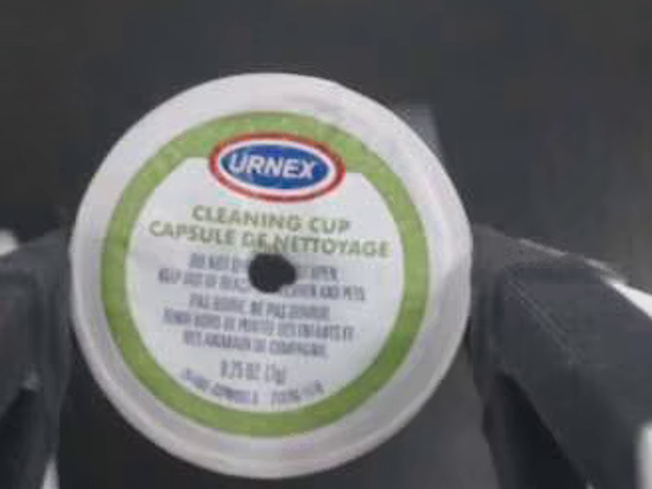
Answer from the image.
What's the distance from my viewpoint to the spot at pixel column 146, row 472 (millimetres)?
307mm

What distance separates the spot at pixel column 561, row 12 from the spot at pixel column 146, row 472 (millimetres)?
163mm

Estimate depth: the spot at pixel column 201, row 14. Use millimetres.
343mm

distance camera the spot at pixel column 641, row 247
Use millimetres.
324mm

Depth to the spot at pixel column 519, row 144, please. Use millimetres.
332mm

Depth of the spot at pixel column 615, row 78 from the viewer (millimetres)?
338mm

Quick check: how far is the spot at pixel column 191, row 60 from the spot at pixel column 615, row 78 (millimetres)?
113mm

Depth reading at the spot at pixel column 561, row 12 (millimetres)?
343mm

